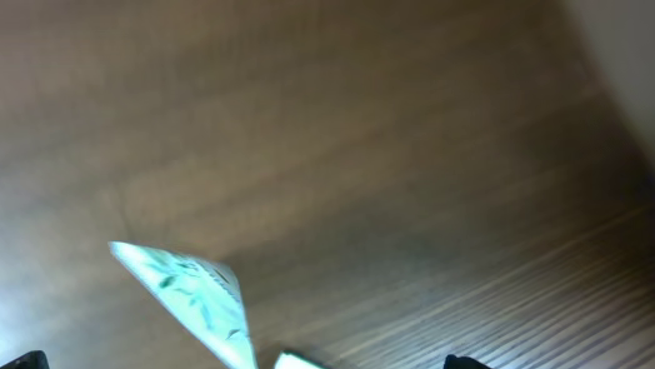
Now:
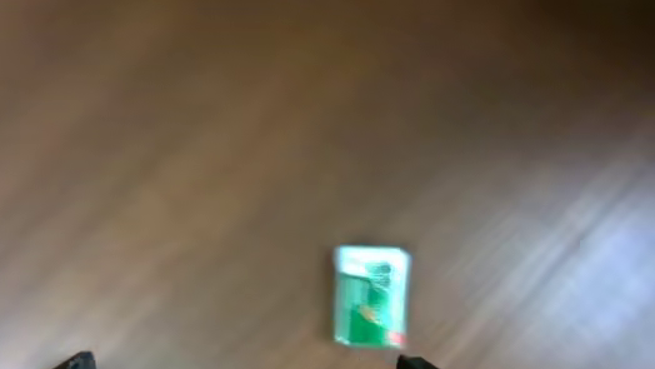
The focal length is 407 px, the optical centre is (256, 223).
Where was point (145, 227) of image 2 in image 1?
[84, 244]
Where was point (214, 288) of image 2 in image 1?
[133, 342]
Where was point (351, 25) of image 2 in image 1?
[386, 122]
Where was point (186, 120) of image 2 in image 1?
[176, 147]
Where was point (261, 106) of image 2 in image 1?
[261, 167]
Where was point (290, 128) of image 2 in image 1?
[282, 202]
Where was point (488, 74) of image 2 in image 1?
[496, 231]
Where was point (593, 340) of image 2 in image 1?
out of view
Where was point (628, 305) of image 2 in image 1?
out of view
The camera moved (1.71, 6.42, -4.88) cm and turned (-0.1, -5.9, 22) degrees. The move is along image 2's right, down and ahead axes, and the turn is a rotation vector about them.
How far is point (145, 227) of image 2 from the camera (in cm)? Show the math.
Same point in image 1: (84, 244)
Lens distortion: small
Corrected for the turn = (84, 244) rotated by (0.1, 5.9, -22) degrees = (150, 296)
Disparity in y = 296 - 227 = 69 px
Pixels from centre = 296 - 223 = 73 px
Depth = (focal length · move down - pixels from centre · move ahead) / disparity = (407 · 6.42 - 73 · (-4.88)) / 69 = (2612.94 - (-356.24)) / 69 = 2969.18 / 69 = 43.0 cm
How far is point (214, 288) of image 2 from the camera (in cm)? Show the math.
Same point in image 1: (133, 342)
Lens distortion: small
Corrected for the turn = (133, 342) rotated by (0.1, 5.9, -22) degrees = (228, 368)
Disparity in y = 368 - 288 = 80 px
Pixels from centre = 368 - 223 = 145 px
Depth = (focal length · move down - pixels from centre · move ahead) / disparity = (407 · 6.42 - 145 · (-4.88)) / 80 = (2612.94 - (-707.6)) / 80 = 3320.54 / 80 = 41.5 cm
